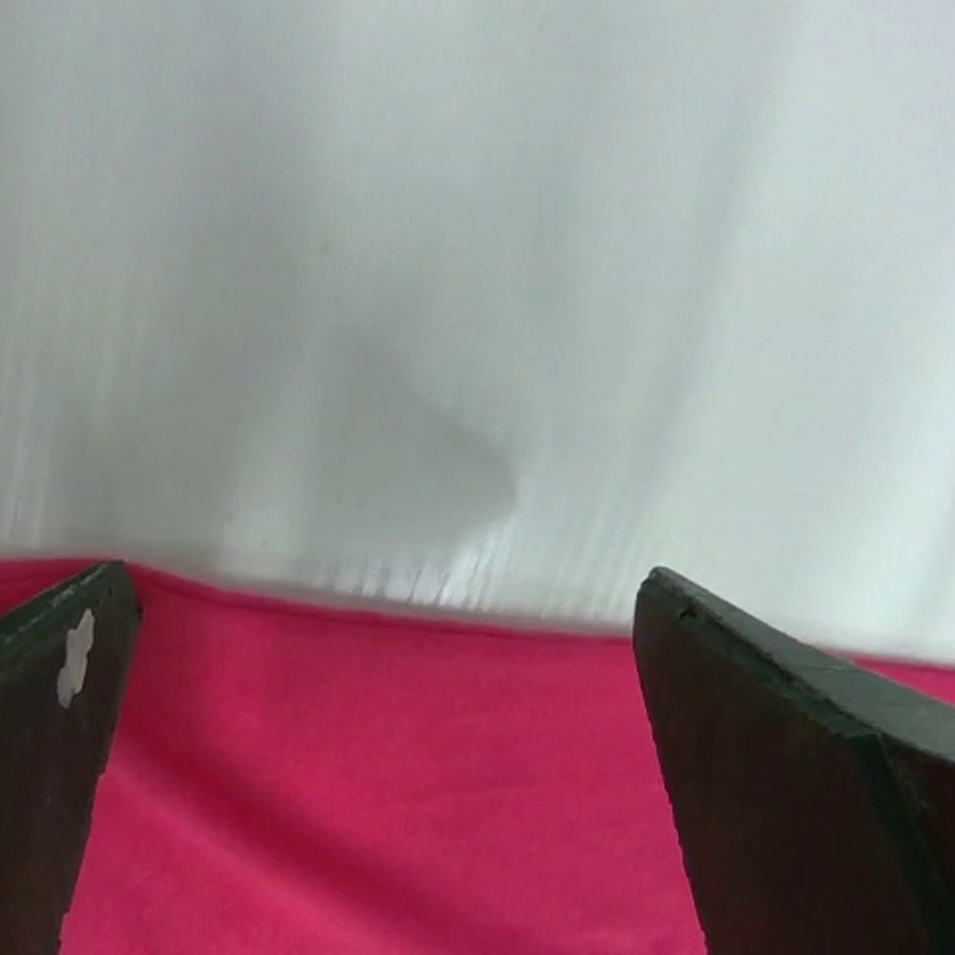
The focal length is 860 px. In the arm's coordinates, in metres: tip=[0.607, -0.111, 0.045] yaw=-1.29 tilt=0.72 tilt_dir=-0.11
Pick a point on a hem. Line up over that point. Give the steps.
Hem: at (375, 623)
Spot straight below the gripper: (347, 559)
Gap right in the image ≈ 0.005 m
Gap up in the image ≈ -0.014 m
Image right, in the arm's axes = (cos(yaw), sin(yaw)) = (cos(-1.29), sin(-1.29)) = (0.277, -0.961)
Image up, in the arm's axes = (-sin(yaw), cos(yaw)) = (0.961, 0.277)
Move = gap right · image right + gap up · image up = 0.005 · (0.277, -0.961) + (-0.014) · (0.961, 0.277) = (-0.012, -0.009) m
Goal = tip + move = (0.607, -0.111) + (-0.012, -0.009) = (0.595, -0.120) m
Distance to move = √((-0.012)² + (-0.009)²) = 0.015 m
Lined up to begin with (within 0.02 m)? 0.015 < 0.02, so yes
